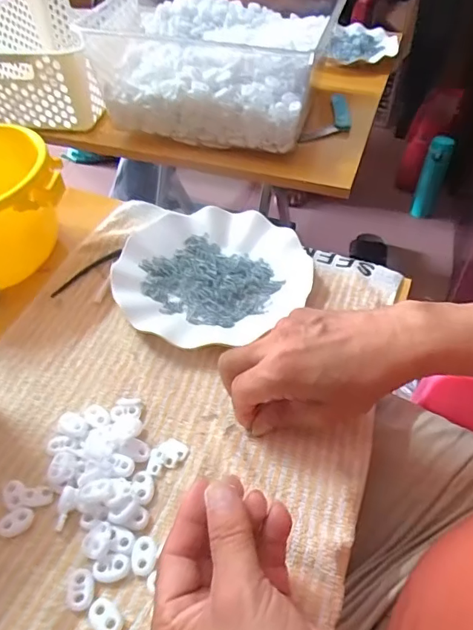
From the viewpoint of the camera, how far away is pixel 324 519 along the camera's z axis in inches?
12.60

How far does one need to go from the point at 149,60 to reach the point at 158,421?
477 millimetres

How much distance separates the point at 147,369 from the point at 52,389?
78 millimetres

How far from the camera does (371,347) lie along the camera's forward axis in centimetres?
31.3

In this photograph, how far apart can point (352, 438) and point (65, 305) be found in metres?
0.29

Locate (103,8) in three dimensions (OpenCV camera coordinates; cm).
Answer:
(-22.5, -51.7, 81.4)

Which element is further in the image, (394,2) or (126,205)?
(394,2)

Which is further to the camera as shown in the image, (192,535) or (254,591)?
(192,535)

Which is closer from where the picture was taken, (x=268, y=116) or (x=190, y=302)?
(x=190, y=302)

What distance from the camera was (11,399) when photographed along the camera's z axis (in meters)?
0.38

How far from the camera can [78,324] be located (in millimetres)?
439

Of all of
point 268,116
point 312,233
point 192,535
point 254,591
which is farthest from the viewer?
point 312,233

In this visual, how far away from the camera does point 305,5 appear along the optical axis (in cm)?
85.2

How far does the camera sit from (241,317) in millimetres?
433

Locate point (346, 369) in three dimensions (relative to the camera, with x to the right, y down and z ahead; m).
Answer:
(0.071, 0.035, 0.308)

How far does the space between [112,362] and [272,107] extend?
36.9 centimetres

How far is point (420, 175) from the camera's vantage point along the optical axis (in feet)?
4.30

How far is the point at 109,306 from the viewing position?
44.9 cm

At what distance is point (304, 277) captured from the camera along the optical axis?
17.87 inches

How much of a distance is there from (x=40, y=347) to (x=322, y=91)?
61.9 cm

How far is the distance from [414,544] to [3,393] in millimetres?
342

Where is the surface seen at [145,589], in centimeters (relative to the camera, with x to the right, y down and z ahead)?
(-5.6, 16.8, 29.4)

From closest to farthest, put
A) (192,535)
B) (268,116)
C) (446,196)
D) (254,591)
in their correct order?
1. (254,591)
2. (192,535)
3. (268,116)
4. (446,196)
